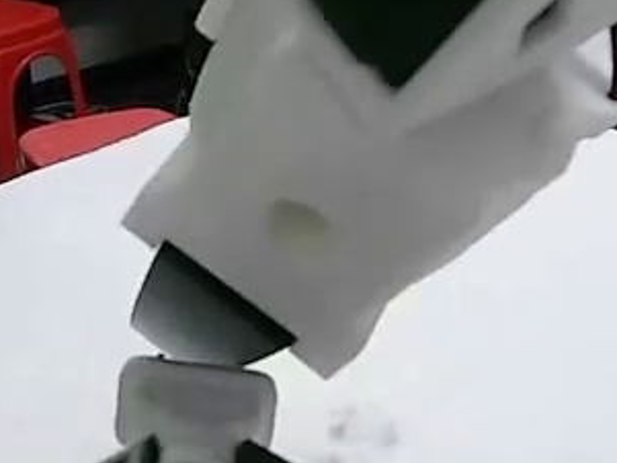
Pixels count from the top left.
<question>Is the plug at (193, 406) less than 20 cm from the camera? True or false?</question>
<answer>True</answer>
